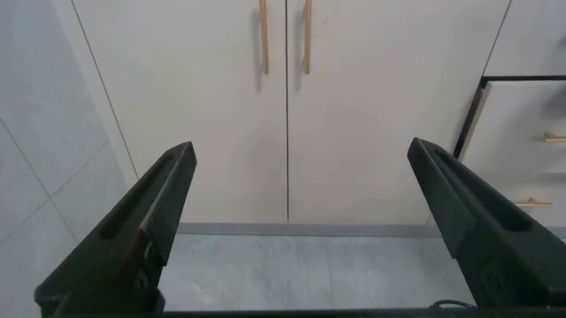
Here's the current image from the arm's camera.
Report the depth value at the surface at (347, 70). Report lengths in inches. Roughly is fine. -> From where the picture was taken, the surface at (347, 70) is about 24 in away.
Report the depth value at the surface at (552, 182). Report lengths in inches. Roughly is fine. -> From where the picture was taken, the surface at (552, 182) is about 30 in away.
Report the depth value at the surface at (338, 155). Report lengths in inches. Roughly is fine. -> From where the picture was taken, the surface at (338, 155) is about 29 in away.
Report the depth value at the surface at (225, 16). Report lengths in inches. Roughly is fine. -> From where the picture was taken, the surface at (225, 16) is about 21 in away.
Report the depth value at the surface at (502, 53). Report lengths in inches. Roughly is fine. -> From where the picture was taken, the surface at (502, 53) is about 23 in away.
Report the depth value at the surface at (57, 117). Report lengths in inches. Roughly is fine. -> From where the picture was taken, the surface at (57, 117) is about 22 in away.
